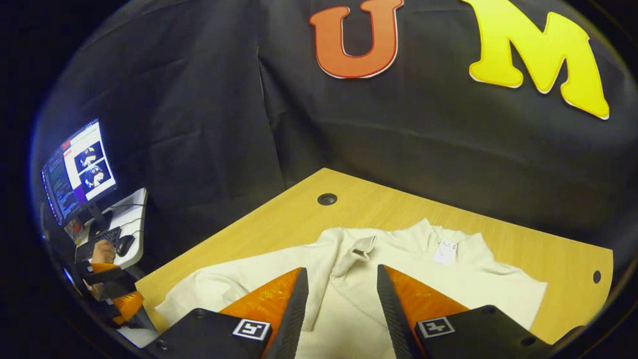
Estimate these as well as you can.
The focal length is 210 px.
Which of the point at (402, 182) and the collar label at (444, 252) is at the greater distance from the camera?
=> the point at (402, 182)
What's the camera depth reading for the point at (281, 184)? I need it in cm.
=> ~97.5 centimetres
Next, the distance between the collar label at (444, 252) and the point at (363, 51). I need it in cm.
=> ~58.8 centimetres
What's the camera's distance to the point at (363, 51)? I need it in cm.
=> ~46.2 centimetres
